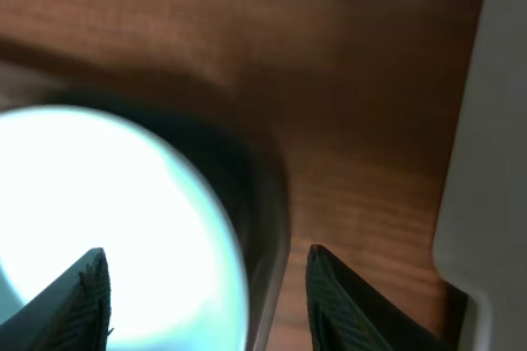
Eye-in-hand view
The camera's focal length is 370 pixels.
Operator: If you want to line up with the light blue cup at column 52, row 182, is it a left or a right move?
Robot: left
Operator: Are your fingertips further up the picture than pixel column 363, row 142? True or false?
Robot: false
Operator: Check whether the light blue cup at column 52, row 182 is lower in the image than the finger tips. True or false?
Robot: false
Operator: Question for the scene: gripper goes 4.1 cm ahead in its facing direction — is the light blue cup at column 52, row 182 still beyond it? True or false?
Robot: true
